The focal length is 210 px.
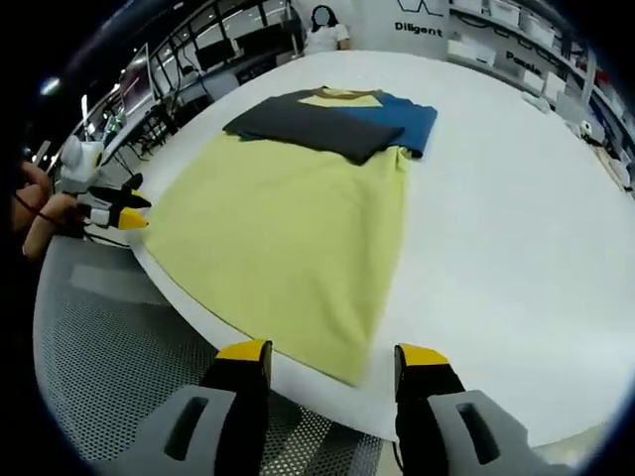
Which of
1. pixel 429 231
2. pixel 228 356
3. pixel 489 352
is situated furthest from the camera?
pixel 429 231

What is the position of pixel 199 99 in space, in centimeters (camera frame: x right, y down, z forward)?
(-149.1, -171.9, 160.8)

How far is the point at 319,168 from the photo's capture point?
0.217 metres

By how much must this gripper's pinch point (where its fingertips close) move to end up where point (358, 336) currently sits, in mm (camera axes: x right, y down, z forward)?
(8, 4, 4)

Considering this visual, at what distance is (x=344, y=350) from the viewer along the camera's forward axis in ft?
0.421

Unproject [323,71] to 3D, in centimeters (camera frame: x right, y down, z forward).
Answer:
(-1.6, -52.4, 45.7)

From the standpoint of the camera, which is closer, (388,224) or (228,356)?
(228,356)

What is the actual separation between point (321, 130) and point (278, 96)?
235 millimetres

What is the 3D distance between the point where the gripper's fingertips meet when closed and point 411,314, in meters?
0.047

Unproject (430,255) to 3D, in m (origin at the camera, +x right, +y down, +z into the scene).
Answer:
(0.080, 0.005, 0.152)

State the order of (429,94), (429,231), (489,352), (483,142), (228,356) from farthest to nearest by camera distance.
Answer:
(429,94) > (483,142) > (429,231) > (489,352) > (228,356)

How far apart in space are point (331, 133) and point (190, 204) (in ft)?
0.680

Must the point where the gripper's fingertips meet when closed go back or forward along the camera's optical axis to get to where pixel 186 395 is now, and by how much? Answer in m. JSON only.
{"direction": "back", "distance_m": 0.079}

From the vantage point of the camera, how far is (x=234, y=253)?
179 mm

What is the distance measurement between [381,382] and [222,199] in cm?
24.0

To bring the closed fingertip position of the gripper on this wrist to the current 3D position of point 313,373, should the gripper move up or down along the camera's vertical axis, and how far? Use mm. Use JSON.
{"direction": "down", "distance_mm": 29}

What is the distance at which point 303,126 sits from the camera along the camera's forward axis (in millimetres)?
263

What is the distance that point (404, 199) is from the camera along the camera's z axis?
180 mm

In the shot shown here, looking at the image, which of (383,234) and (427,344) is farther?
(383,234)

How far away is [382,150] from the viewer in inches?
8.42

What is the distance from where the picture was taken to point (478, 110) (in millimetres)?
273

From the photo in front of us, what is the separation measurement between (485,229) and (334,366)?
0.173m

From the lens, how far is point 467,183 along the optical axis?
18.2cm

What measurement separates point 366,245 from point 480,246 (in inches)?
4.07

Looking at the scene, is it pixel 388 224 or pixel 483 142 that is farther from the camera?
pixel 483 142

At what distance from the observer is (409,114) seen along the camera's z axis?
0.832ft

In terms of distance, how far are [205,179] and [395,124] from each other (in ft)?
0.903
